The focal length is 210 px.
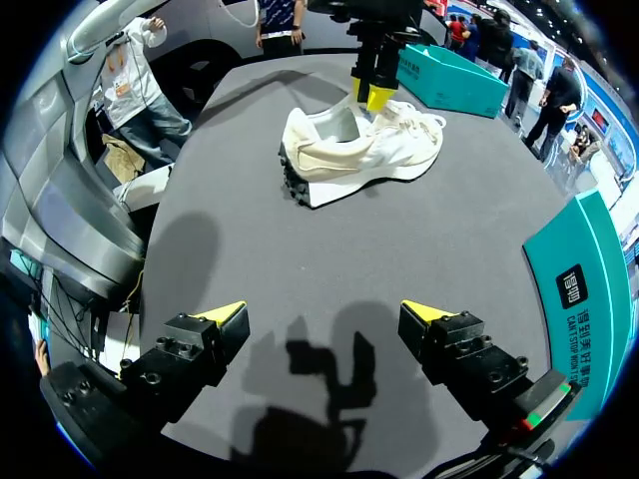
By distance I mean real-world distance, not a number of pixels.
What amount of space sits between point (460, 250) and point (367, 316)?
15.6 cm

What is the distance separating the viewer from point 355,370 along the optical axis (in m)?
0.181

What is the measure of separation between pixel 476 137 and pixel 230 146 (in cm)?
56.7

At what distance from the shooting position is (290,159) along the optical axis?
0.804ft

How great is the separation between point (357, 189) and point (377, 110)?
11.4 centimetres

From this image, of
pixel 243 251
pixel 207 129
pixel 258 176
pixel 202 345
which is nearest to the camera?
pixel 202 345

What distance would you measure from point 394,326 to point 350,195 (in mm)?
183

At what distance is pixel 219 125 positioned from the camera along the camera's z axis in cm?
41.9

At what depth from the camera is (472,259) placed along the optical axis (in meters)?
0.235

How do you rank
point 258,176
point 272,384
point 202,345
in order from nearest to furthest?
point 202,345 < point 272,384 < point 258,176

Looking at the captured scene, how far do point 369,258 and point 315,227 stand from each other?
8.0cm

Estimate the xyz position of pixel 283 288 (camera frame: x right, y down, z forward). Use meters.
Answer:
(-0.046, 0.066, 0.230)

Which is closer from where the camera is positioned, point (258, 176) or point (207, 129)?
point (258, 176)

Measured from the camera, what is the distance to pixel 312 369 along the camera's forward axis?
0.183 meters

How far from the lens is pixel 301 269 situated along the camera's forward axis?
24.1 cm

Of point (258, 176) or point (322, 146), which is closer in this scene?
point (322, 146)

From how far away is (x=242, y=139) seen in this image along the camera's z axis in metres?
0.377

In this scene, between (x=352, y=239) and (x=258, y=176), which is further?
(x=258, y=176)

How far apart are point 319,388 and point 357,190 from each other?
259 mm

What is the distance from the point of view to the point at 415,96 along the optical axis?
0.479m

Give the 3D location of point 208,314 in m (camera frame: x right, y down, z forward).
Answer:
(-0.059, 0.043, 0.090)

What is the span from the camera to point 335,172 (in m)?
0.266

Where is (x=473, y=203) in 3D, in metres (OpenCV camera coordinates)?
(0.246, -0.044, 0.283)
